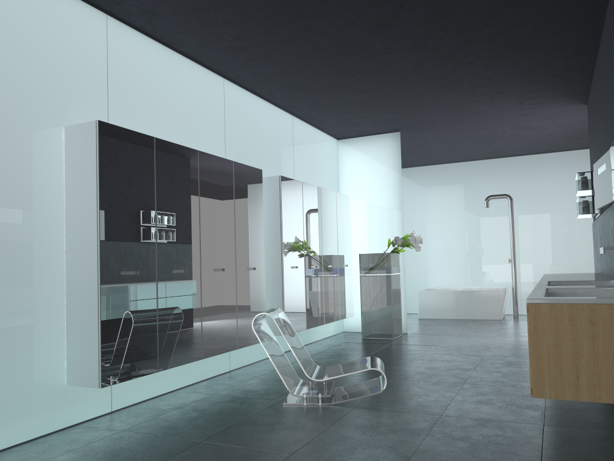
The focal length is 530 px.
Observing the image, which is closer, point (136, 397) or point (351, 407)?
point (351, 407)

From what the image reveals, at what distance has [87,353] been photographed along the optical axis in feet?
14.5

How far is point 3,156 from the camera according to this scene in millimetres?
4077

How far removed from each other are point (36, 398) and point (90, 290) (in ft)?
3.07

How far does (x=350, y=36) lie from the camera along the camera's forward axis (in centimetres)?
579

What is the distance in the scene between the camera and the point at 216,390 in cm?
571

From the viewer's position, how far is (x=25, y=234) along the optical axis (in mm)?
4215

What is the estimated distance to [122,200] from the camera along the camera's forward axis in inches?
183

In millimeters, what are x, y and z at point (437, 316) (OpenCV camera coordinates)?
(2997, 1711, 12217)

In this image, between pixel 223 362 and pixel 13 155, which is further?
pixel 223 362

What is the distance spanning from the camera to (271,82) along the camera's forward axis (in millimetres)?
7166

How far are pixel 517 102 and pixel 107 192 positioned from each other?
662cm

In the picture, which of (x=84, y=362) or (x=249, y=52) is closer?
(x=84, y=362)

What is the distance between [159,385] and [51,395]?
132 centimetres

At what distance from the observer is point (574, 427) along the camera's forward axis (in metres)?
4.11

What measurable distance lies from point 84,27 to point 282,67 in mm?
2486

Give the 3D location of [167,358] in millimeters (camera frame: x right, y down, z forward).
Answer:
(-1332, 1112, 5079)

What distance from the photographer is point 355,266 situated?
1028 centimetres

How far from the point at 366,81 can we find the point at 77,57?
383cm

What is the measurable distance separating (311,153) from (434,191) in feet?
17.2

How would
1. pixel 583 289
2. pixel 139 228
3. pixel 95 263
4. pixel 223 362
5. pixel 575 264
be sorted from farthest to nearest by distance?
pixel 575 264 → pixel 223 362 → pixel 139 228 → pixel 95 263 → pixel 583 289

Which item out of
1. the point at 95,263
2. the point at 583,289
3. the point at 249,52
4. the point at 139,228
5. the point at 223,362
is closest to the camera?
the point at 583,289

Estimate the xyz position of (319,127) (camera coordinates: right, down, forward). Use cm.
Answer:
(23, -206, 957)
